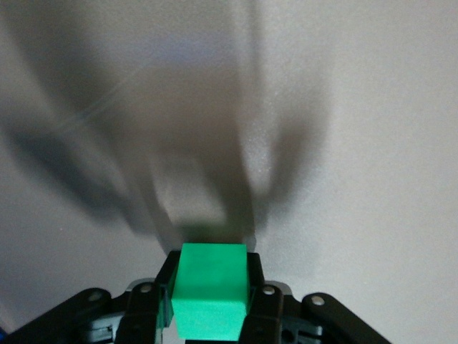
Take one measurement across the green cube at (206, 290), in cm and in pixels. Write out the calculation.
Physical span ≈ 3.4 cm
Edge pixels: (173, 290), (248, 292)
Span in the image = √((248 - 173)² + (292 - 290)²) = 75 px
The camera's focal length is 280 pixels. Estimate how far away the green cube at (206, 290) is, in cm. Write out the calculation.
Distance = focal length × physical span / span in the image = 280 × 3.4 / 75 = 12.7 cm
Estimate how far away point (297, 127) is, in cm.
12.2
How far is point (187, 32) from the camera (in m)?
0.102
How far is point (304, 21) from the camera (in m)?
0.100
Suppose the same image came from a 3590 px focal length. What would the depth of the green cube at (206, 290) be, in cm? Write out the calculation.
Distance = focal length × physical span / span in the image = 3590 × 3.4 / 75 = 162.7 cm
